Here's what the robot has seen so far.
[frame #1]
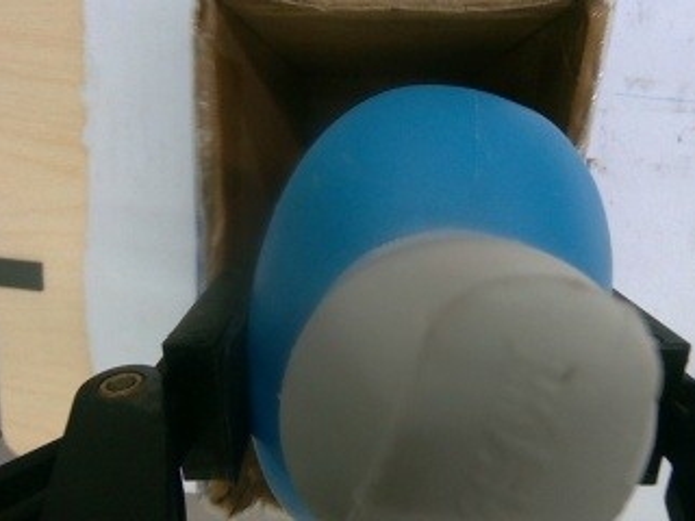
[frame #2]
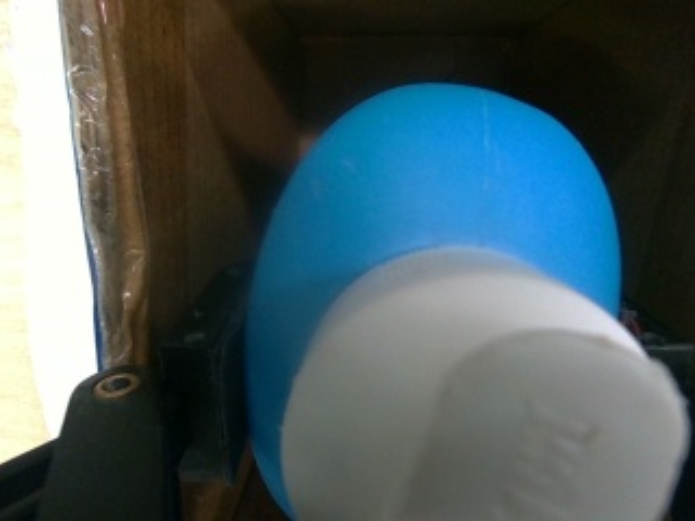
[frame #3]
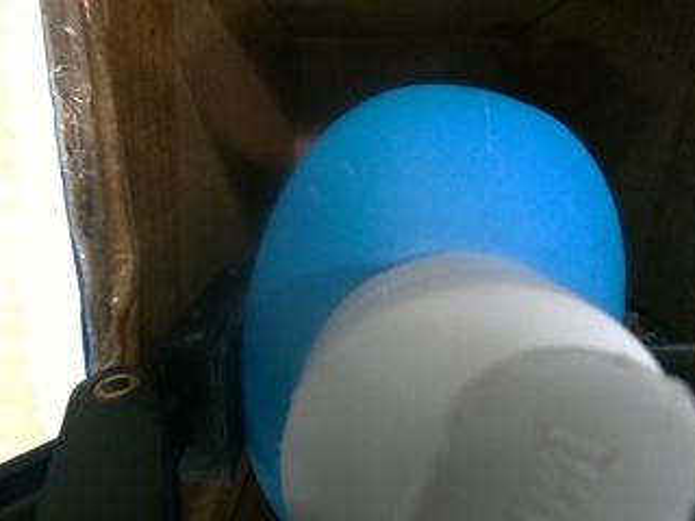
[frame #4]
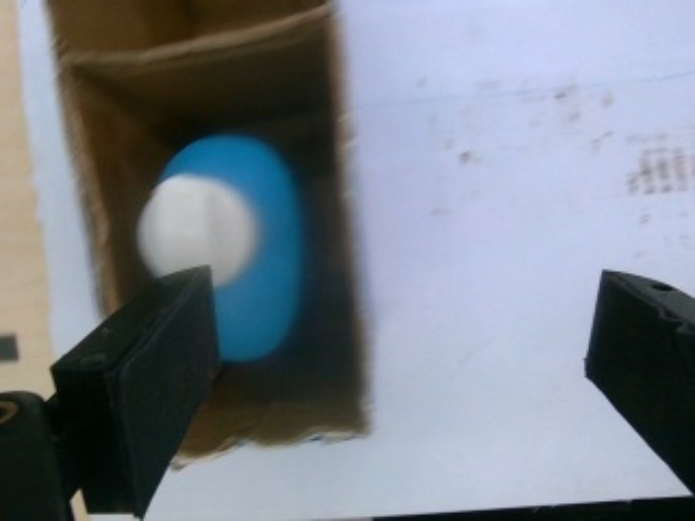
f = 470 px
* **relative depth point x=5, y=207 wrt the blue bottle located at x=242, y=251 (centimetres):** 20.7
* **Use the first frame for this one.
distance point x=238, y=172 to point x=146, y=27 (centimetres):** 19.3
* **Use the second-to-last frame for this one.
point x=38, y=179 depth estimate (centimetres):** 23.5
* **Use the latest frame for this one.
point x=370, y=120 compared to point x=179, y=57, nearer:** point x=179, y=57
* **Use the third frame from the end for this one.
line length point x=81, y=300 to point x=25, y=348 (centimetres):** 6.0
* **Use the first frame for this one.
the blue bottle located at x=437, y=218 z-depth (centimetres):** 7.0
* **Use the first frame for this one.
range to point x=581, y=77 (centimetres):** 11.6
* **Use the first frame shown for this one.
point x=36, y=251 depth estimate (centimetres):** 32.6
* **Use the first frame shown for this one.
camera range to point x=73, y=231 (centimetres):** 32.0
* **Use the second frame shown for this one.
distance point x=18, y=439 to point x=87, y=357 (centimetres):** 8.8
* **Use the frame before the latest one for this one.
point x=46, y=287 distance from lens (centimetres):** 25.2
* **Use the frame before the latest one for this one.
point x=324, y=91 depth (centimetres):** 22.6
